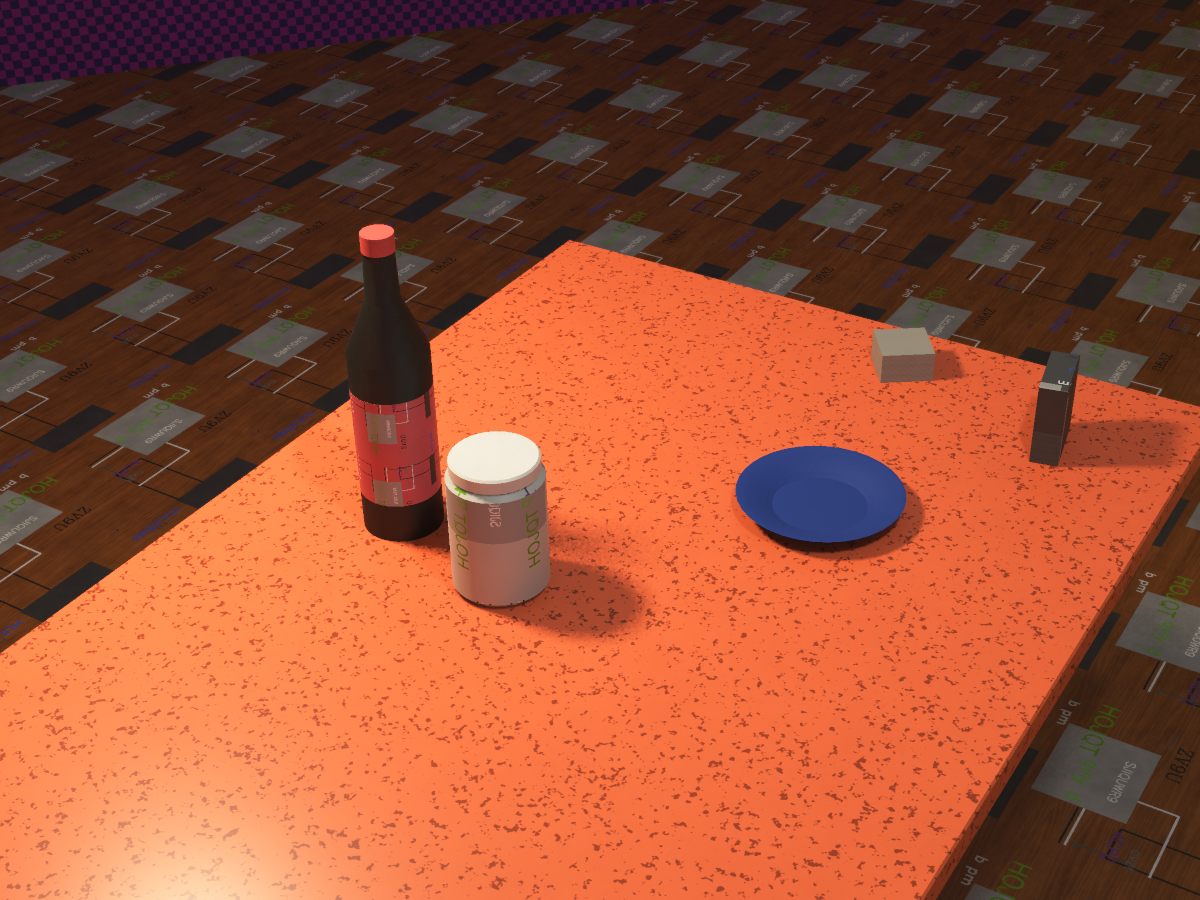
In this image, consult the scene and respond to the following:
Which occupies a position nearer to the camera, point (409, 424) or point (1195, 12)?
point (409, 424)

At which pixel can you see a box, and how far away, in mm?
[1054, 408], 1724 mm

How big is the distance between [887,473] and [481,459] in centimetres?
41.9

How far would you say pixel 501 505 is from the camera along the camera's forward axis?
1524 millimetres

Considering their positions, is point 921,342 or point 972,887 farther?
point 972,887

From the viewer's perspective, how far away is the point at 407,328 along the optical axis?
1.58 m

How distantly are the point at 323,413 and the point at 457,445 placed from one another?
1.78 meters

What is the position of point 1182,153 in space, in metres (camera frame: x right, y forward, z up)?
(1.356, 4.181, 0.690)

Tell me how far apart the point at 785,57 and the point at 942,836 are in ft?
11.97

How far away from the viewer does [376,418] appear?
5.256ft

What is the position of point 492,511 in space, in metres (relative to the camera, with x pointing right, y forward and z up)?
(-0.091, 1.526, -0.052)

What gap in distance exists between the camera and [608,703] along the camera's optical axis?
1.48m

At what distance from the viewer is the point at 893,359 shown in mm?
1881

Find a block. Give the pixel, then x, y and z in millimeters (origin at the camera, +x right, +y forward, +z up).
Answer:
[903,355], at (317, 1879, 99)

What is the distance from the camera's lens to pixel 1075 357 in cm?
176.3

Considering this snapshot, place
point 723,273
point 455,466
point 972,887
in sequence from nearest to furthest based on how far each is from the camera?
point 455,466 < point 972,887 < point 723,273

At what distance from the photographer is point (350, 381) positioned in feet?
5.26

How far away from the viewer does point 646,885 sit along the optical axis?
4.306 feet

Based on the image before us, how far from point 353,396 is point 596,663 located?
12.88 inches
